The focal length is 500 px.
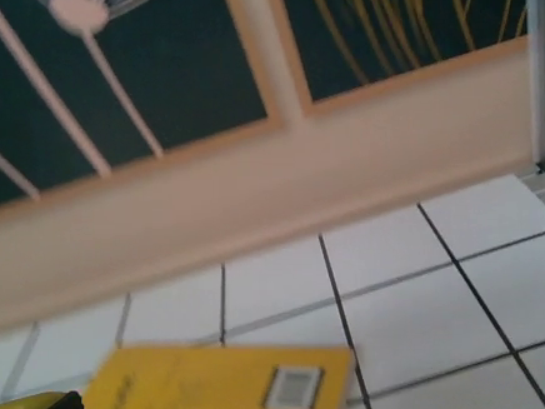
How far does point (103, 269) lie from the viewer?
522 mm

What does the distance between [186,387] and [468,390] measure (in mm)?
193

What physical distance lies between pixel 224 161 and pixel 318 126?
0.095 meters

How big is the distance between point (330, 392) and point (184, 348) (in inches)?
5.25

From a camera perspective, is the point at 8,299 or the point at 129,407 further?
the point at 8,299

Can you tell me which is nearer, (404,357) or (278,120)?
(404,357)

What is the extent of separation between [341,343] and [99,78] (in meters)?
0.302

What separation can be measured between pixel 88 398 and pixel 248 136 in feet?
0.846

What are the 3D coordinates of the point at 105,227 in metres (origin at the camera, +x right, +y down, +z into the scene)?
(-0.164, 0.023, 0.502)

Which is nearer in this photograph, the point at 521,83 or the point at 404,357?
the point at 404,357

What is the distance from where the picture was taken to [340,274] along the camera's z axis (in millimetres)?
422

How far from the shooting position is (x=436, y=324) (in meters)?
0.341

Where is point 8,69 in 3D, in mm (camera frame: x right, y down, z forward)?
(-220, -112, 435)

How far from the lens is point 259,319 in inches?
16.03

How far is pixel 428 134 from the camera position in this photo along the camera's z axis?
472 millimetres

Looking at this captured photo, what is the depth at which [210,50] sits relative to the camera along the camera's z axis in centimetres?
43.6

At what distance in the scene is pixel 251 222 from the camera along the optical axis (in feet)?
1.658

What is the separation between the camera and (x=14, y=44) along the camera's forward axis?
427 millimetres

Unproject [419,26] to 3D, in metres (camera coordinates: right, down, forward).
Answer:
(0.130, -0.156, 0.434)

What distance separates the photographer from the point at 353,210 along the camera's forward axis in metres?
0.494

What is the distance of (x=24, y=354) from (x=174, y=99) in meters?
0.278
